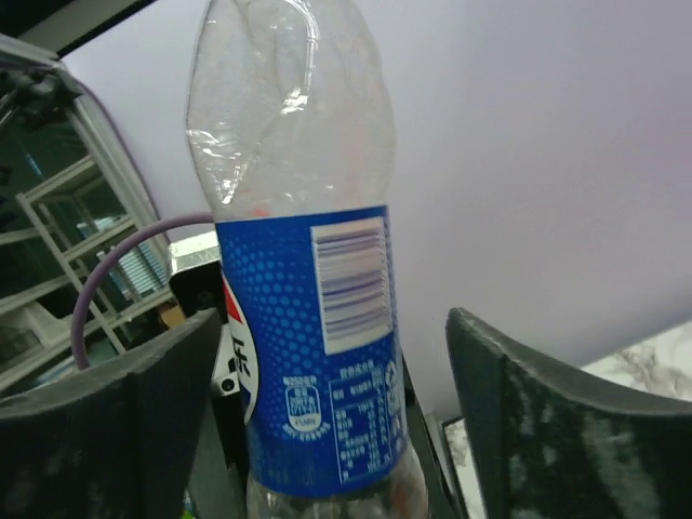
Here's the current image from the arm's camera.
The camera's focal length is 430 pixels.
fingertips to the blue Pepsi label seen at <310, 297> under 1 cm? no
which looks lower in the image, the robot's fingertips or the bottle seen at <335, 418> the bottle seen at <335, 418>
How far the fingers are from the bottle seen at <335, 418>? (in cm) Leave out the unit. 3.8
